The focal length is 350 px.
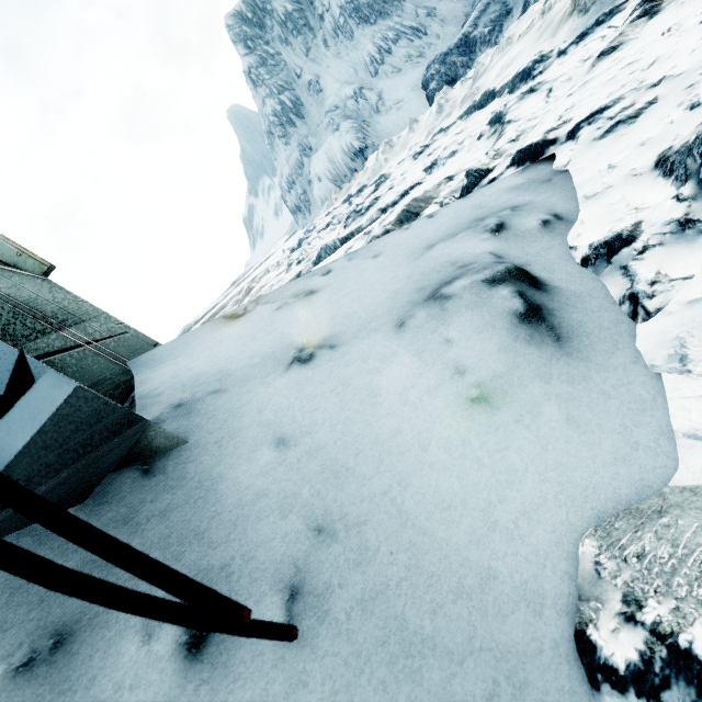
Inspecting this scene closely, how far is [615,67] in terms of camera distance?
3.48 metres

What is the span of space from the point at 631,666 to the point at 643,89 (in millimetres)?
3240

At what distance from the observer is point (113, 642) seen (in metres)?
0.82

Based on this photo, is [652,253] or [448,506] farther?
[652,253]

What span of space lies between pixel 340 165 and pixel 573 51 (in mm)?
13063

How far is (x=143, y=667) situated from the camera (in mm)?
775

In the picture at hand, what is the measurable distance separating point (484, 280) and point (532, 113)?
13.7 feet

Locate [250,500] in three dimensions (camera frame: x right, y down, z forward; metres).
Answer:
(-0.31, 0.46, 1.09)

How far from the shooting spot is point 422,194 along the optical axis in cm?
480

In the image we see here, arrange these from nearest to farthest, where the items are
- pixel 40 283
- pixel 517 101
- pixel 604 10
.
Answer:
pixel 40 283, pixel 517 101, pixel 604 10

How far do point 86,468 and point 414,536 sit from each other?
86 centimetres

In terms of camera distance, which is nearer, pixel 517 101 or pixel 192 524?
pixel 192 524

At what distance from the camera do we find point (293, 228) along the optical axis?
29562 mm

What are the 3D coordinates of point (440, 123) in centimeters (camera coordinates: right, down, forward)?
(250, -636, 981)

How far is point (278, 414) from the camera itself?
1.37 meters

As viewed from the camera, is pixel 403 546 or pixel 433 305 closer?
pixel 403 546

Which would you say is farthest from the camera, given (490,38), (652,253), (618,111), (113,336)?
(490,38)

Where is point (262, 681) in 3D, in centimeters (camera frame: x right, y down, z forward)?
(-19, 70, 75)

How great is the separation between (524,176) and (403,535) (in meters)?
2.67

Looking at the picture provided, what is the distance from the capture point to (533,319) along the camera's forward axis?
51.6 inches

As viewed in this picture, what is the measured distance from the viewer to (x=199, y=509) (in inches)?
42.8

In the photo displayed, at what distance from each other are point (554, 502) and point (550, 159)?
2696 mm

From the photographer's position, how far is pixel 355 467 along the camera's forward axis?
112 centimetres
